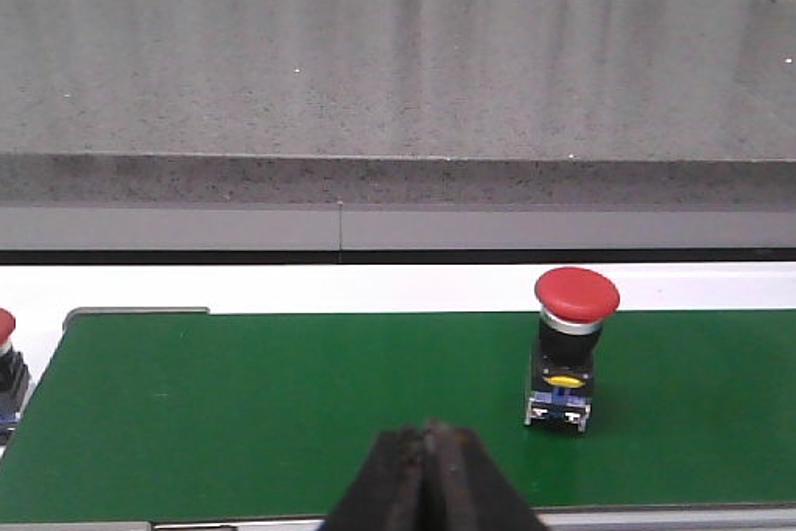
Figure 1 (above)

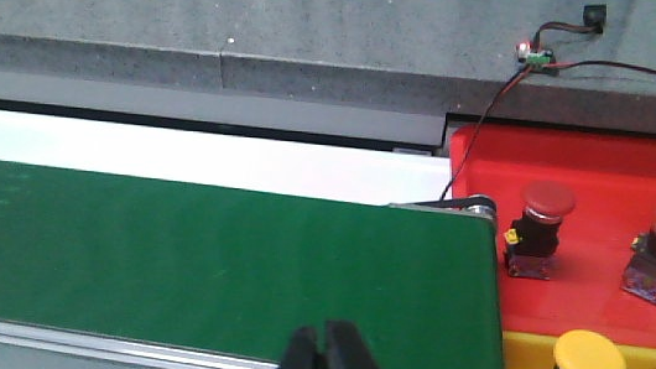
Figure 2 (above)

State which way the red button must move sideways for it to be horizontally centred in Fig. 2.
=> Left.
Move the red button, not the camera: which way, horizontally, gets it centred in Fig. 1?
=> Left.
